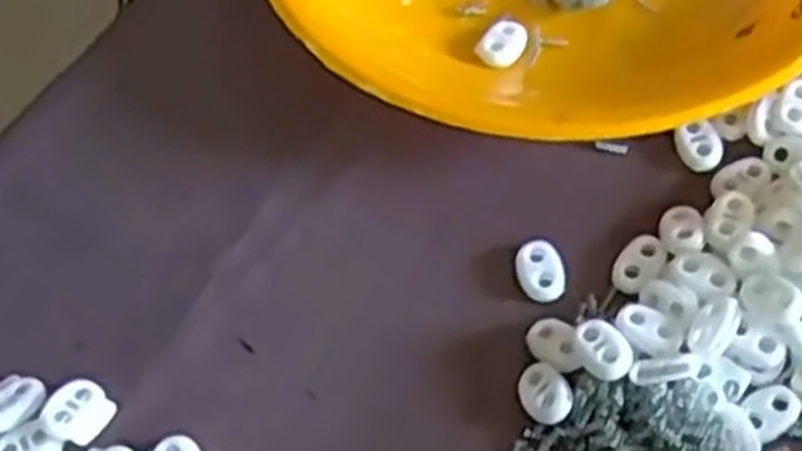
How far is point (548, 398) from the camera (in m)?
0.331
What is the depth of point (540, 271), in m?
0.356
